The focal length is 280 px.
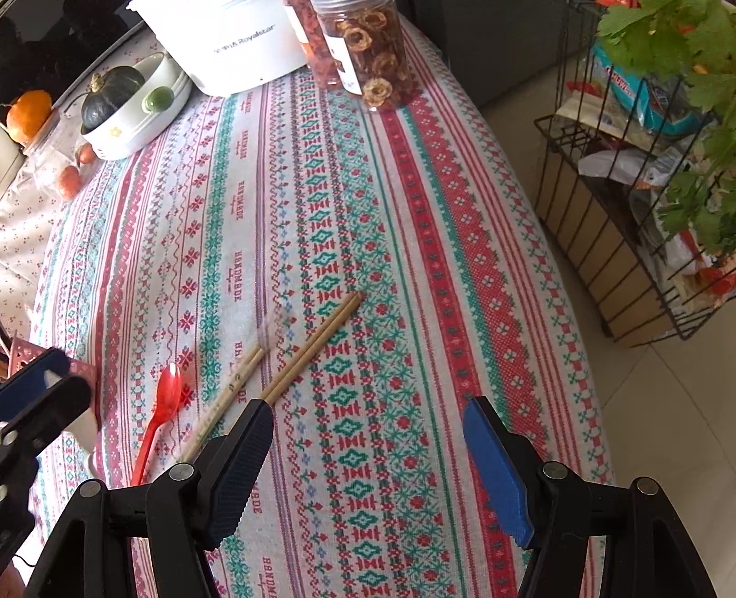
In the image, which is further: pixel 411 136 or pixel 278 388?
pixel 411 136

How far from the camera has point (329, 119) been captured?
0.265 metres

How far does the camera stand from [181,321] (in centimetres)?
23.2

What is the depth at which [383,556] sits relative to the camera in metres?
0.146

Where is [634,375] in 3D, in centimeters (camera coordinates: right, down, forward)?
(41.8, 10.4, 40.3)

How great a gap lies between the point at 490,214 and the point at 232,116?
0.288 meters

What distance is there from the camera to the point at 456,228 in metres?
0.202

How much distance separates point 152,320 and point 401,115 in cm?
27.0

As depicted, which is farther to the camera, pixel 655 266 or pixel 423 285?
pixel 655 266

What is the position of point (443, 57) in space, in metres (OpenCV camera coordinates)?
(0.121, -0.412, 0.429)

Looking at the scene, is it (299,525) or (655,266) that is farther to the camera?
(655,266)

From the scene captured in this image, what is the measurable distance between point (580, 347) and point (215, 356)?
0.234 meters

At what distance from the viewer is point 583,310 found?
0.446 m

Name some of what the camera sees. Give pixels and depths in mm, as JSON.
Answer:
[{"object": "red plastic spoon", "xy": [158, 413], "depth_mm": 204}]

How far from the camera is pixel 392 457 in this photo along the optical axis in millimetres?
168

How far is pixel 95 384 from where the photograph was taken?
235 millimetres

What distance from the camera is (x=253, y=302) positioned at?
221mm

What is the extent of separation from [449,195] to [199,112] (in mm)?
330
